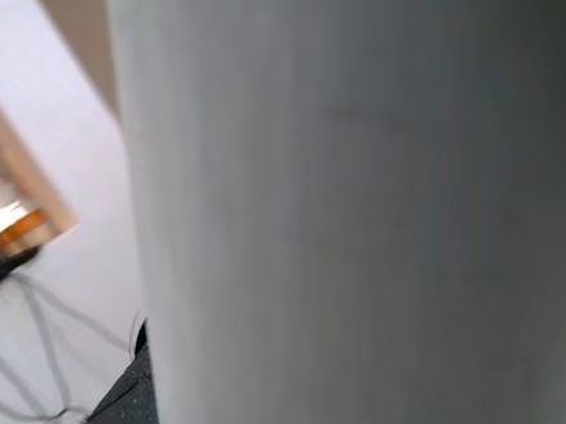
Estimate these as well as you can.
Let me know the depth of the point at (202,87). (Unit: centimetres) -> 4.5 cm
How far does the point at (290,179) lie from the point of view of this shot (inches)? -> 1.7 in
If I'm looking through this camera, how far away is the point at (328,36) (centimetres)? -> 3.9 cm
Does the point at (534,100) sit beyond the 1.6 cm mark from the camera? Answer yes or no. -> yes
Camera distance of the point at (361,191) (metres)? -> 0.043 m
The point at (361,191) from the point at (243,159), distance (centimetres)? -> 1.0 cm
